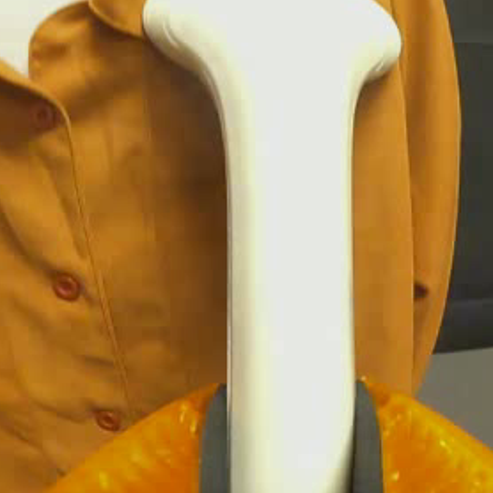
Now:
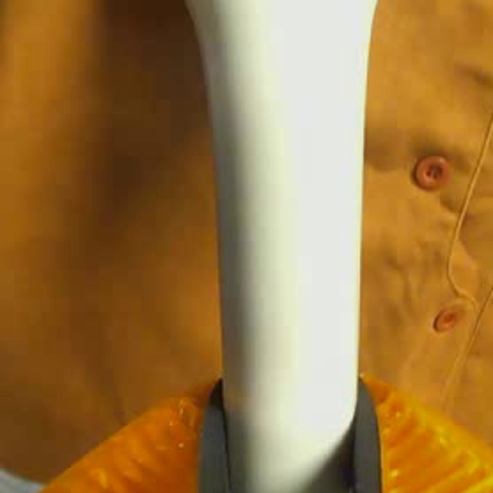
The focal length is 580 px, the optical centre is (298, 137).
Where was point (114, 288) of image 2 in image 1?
out of view
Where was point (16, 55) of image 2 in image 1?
out of view
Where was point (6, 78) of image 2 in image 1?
out of view
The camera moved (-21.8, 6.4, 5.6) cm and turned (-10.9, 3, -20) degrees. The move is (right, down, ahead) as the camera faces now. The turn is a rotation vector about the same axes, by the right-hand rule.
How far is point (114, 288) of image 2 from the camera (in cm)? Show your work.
In image 1: out of view, so can't triangulate
Depth ≈ 22.8 cm
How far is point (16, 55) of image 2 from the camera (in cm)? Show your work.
In image 1: out of view, so can't triangulate
Depth ≈ 19.5 cm
